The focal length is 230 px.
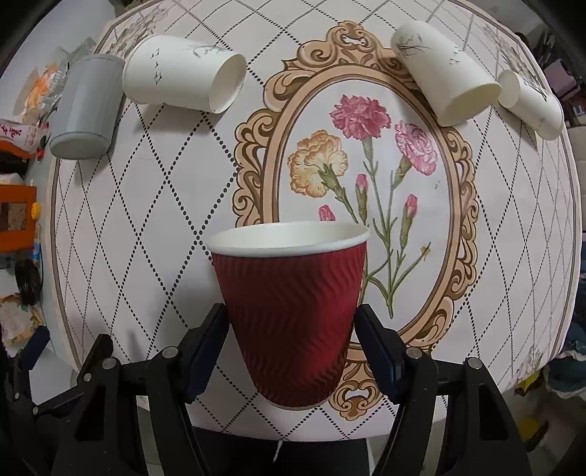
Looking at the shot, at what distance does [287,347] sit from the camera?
91 mm

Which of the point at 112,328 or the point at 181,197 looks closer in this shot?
the point at 181,197

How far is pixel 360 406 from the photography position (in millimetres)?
176

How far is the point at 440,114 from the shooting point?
125mm

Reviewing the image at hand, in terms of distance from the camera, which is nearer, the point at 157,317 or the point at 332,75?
the point at 332,75

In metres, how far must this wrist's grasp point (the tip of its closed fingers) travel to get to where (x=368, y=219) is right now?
0.09

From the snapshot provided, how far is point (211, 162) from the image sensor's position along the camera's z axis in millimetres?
165

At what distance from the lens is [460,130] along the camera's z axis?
0.15 metres

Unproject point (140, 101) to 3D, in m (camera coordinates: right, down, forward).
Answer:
(-0.131, -0.128, 0.131)

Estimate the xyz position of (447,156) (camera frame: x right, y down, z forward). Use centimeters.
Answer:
(13.6, -8.1, 14.9)

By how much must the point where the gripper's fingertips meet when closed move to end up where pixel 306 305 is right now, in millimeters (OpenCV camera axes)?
(5, -15, -44)

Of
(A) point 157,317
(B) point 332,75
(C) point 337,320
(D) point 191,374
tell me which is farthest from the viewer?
(A) point 157,317

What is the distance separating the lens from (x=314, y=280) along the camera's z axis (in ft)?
0.27

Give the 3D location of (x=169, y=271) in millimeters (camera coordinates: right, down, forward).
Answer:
(-106, 19, 177)

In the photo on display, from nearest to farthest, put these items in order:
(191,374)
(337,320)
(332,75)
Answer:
1. (191,374)
2. (337,320)
3. (332,75)

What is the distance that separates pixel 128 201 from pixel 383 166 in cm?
23.0

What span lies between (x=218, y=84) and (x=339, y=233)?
0.14 meters

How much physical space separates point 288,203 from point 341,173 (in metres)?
0.05

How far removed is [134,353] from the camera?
0.19m

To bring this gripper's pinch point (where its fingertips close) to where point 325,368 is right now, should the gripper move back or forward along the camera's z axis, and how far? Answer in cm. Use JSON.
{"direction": "back", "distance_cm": 2.7}

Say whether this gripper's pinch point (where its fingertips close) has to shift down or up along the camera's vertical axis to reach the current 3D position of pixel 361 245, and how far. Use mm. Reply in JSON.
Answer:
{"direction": "up", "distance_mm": 38}

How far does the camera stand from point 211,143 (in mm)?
164

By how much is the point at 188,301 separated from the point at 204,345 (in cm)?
11.4

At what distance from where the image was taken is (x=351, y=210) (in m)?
0.16

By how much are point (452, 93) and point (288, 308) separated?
0.571 ft

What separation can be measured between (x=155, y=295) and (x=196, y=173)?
0.382 feet
